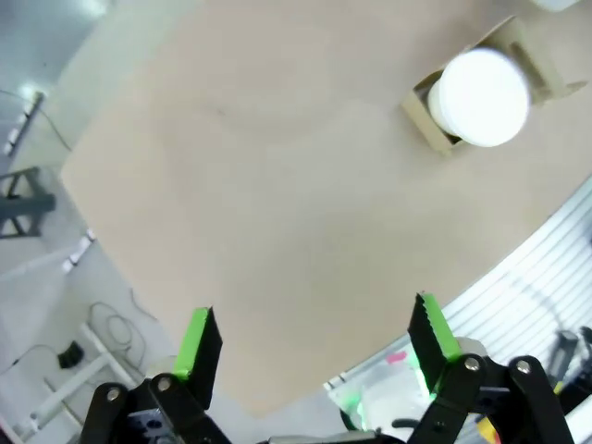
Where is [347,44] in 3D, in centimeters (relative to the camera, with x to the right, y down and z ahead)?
(7.4, -26.0, 42.9)

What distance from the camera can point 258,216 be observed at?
1.613ft

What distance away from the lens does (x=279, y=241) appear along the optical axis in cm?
49.3

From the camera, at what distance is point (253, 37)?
1.468 ft

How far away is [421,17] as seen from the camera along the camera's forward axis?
40.2 centimetres

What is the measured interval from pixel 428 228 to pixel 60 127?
1.974 meters

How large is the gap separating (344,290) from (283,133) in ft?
0.807

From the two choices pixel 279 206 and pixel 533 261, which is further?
pixel 533 261

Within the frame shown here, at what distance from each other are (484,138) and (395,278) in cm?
25.9

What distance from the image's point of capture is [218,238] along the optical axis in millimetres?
508

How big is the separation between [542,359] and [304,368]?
0.568 meters

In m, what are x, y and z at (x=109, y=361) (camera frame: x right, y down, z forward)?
(-1.104, 0.797, 1.669)

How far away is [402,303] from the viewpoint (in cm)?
47.8

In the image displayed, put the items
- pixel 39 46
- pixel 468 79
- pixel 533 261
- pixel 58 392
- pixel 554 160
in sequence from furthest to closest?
pixel 39 46 > pixel 58 392 > pixel 533 261 > pixel 554 160 > pixel 468 79

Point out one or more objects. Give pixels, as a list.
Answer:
- carrier [425, 113]

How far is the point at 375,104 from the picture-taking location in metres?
0.438

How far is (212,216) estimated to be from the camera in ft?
1.652

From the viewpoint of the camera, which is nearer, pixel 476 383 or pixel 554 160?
pixel 476 383
